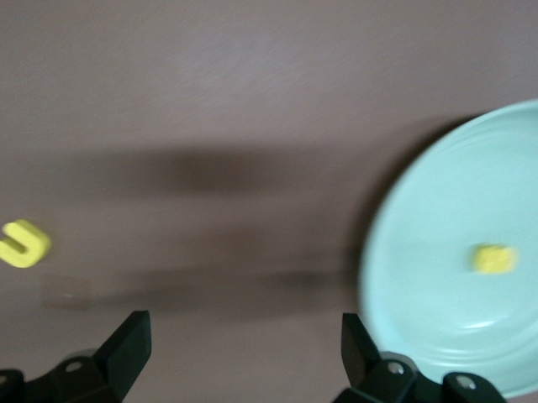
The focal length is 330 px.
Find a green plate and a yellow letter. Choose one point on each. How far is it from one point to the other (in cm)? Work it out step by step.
Green plate: at (458, 277), depth ~ 22.0 cm
Yellow letter: at (491, 258), depth ~ 21.3 cm
Difference in the image plane ~ 2.3 cm
Depth difference = 22.0 - 21.3 = 0.7 cm
Distance = sqrt(difference in the image plane**2 + depth difference**2) = sqrt(2.3**2 + 0.7**2) = 2.4 cm
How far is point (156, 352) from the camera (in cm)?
21.7
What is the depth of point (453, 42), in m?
0.191
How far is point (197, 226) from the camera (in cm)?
20.1
